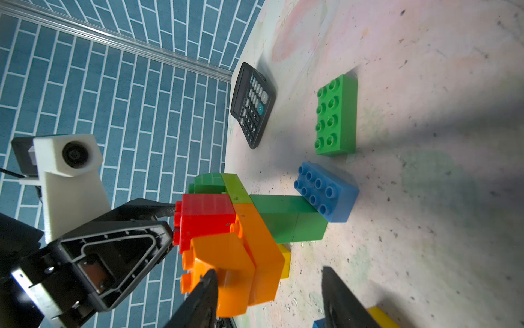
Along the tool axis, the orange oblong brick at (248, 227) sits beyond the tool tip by 35 millimeters.
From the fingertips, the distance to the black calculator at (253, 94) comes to 346 millimeters.
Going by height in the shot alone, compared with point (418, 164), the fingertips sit lower.
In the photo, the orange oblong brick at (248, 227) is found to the left of the gripper.
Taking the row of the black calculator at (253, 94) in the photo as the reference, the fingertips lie below it.
